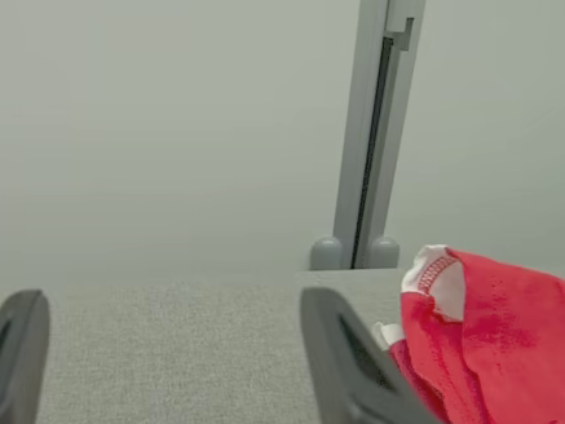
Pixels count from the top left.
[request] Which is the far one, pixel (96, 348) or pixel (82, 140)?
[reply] pixel (82, 140)
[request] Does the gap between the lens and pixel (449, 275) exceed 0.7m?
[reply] no
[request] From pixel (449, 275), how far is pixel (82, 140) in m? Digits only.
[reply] 0.529
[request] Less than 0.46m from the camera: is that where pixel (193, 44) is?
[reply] no
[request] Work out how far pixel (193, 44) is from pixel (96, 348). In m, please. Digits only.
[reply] 0.428
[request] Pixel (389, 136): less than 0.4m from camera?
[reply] no
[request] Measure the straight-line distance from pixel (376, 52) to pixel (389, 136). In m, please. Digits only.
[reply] 0.101
